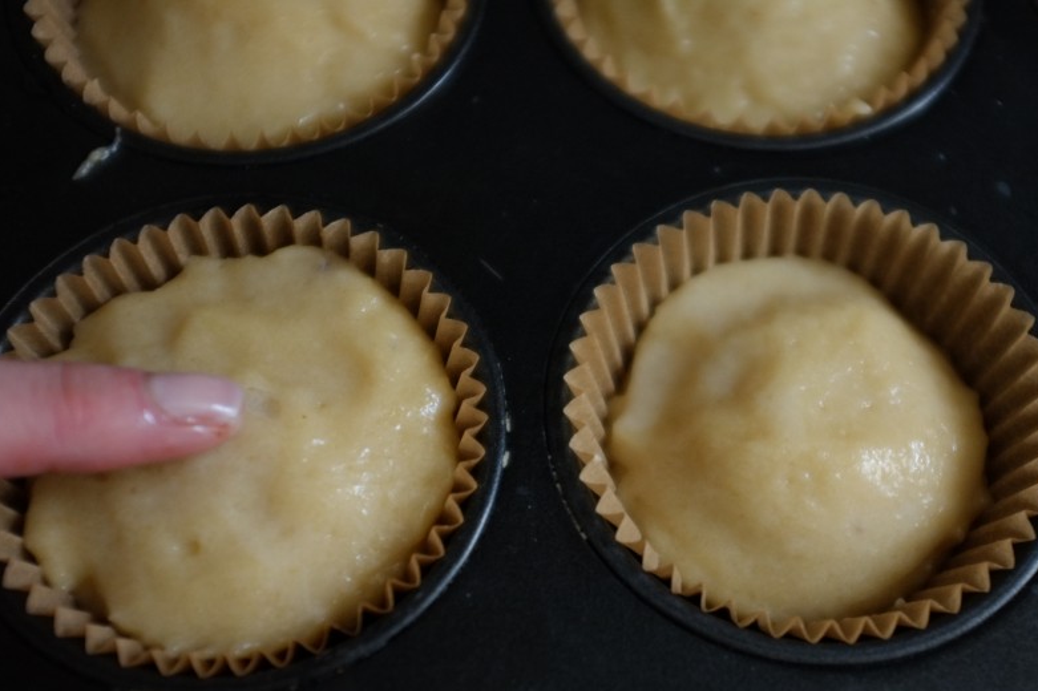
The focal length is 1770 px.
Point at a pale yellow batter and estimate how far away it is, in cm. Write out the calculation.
Pixel: (274, 475)
Opposite edges: (120, 626), (396, 299)
Span in the image = √((396 - 120)² + (626 - 299)²) = 428 px
Physical span ≈ 5.5 cm
Distance = focal length · physical span / span in the image = 1770 · 5.5 / 428 = 22.7 cm
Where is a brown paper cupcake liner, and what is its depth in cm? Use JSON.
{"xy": [920, 299], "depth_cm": 25.4}
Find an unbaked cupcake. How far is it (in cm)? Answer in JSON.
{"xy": [803, 538], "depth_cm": 23.2}
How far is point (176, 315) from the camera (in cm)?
23.5
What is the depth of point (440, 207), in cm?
24.5
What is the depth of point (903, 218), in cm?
24.7
